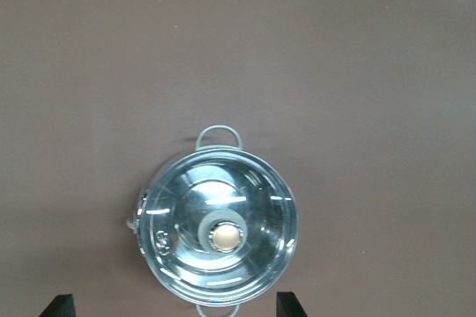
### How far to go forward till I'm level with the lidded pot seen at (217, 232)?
30.3 cm

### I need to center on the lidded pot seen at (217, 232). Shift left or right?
right

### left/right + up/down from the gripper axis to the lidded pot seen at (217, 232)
3.9 cm to the right; 5.6 cm down

